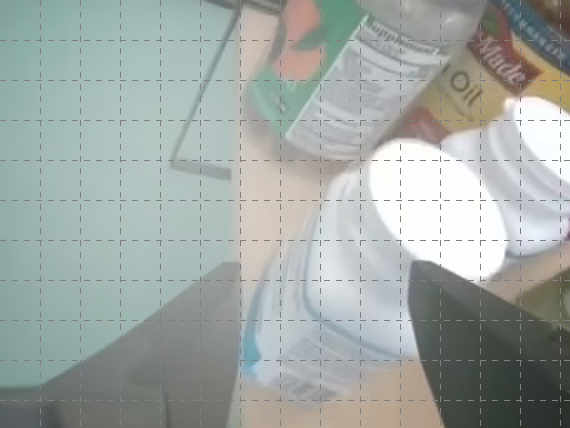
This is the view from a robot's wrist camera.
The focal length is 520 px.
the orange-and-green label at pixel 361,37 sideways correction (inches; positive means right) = +0.7
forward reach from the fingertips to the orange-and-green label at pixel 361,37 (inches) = 3.1
